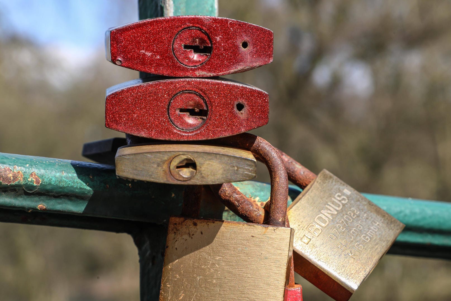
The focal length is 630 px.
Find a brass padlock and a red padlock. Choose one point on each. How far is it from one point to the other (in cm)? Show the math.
Brass padlock: at (184, 164), depth ≈ 18.0 cm
Red padlock: at (189, 45), depth ≈ 18.5 cm
Difference in the image plane ≈ 3.5 cm
Depth difference = 18.5 − 18.0 = 0.5 cm
Total distance = √(difference in the image plane² + depth difference²) = √(3.5² + 0.5²) = 3.5 cm
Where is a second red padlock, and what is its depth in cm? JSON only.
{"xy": [185, 108], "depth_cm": 18.3}
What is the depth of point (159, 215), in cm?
21.7
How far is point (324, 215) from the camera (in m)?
0.230
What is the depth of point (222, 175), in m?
0.180
